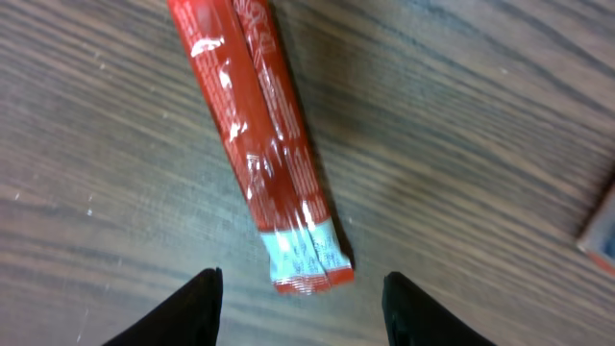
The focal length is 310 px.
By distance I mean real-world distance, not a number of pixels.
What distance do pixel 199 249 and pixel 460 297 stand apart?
11.4 cm

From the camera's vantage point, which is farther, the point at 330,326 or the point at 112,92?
the point at 330,326

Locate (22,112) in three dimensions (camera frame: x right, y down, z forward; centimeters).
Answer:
(-10.9, -2.3, 11.9)

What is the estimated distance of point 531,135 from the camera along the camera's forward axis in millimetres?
104

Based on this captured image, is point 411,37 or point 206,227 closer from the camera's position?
point 411,37

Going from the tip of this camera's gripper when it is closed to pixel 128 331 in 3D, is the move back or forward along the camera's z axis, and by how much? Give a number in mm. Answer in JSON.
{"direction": "back", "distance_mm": 35}

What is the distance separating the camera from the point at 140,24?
0.10 metres

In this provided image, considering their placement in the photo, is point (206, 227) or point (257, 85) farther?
point (206, 227)

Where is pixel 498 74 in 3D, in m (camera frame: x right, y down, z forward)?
(0.061, -0.031, 0.098)

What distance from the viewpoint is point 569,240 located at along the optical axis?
117 mm

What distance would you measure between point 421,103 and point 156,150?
98mm

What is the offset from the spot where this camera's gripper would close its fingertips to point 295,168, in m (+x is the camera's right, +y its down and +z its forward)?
(-0.003, -0.036, 0.012)

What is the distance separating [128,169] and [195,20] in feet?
0.22

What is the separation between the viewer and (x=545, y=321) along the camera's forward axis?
13.1 centimetres

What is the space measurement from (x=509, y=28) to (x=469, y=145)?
3.7 centimetres

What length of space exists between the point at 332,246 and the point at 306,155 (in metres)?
0.04

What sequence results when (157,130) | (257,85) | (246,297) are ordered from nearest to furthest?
(257,85)
(157,130)
(246,297)

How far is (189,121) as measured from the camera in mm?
114

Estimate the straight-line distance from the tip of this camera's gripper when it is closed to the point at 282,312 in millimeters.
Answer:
59

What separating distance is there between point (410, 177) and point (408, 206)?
0.039 feet

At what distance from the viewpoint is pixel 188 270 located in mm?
141

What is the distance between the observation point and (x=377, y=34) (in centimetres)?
9.7

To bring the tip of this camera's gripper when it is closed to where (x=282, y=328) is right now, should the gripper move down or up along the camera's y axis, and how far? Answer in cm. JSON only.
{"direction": "down", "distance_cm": 4.0}

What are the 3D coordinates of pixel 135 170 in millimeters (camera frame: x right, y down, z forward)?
(-67, 0, 124)

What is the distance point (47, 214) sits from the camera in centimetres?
13.7

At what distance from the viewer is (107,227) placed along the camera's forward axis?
13.6 centimetres

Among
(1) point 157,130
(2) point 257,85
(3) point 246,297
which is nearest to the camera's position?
(2) point 257,85
